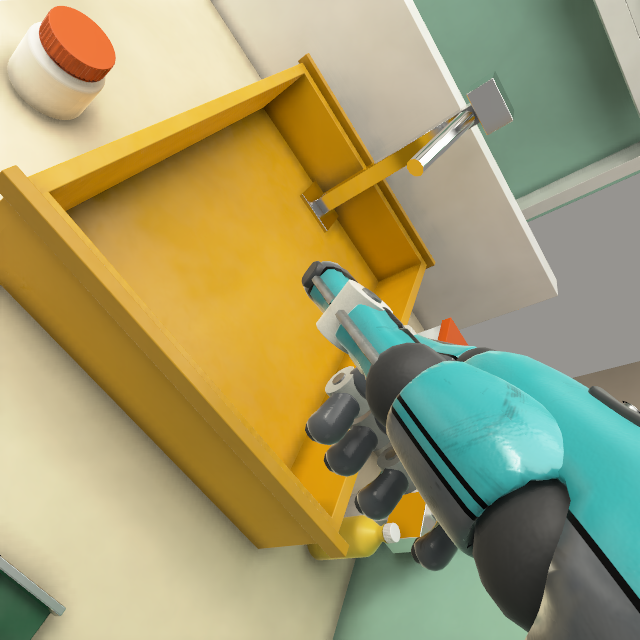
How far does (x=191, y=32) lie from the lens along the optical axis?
119.2 cm

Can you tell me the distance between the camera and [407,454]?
67mm

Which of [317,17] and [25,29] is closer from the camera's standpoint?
[25,29]

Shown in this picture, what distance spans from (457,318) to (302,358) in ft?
2.426

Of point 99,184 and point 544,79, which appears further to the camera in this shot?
point 544,79

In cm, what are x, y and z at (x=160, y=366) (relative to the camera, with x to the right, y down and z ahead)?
(-19.8, 5.8, 60.3)

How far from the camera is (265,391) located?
0.944m

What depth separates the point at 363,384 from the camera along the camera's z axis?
116 mm

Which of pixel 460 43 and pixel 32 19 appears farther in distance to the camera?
pixel 460 43

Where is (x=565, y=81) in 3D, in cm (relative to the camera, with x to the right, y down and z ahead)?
(91.9, -89.3, 181.8)

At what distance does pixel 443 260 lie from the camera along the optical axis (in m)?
1.511

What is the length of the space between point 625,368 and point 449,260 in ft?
5.697

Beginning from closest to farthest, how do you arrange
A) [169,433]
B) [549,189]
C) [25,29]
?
[169,433] < [25,29] < [549,189]

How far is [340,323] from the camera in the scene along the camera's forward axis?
0.092m

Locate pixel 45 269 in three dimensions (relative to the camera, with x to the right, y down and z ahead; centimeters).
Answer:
(-34.0, -6.3, 60.2)

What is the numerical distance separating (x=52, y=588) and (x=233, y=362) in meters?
0.434

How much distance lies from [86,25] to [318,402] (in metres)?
0.792

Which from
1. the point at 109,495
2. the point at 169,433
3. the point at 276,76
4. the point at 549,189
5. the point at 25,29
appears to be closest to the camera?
the point at 109,495

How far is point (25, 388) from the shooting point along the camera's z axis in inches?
24.84

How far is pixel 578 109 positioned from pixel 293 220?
1344 mm

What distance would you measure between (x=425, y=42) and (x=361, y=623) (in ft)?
4.241

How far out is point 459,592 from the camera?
82.1 cm

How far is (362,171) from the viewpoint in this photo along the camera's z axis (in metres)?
1.243
